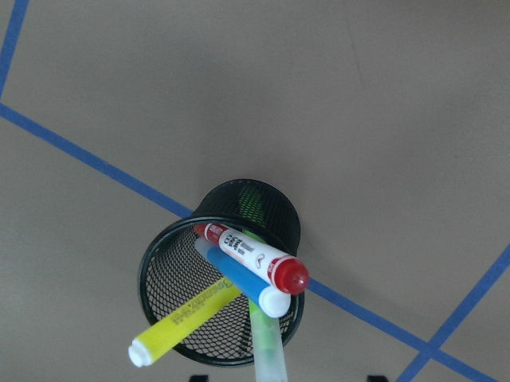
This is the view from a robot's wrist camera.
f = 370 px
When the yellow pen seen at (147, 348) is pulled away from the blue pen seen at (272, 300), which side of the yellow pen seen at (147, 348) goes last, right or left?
right
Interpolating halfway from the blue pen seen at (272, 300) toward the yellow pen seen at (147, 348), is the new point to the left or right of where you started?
left
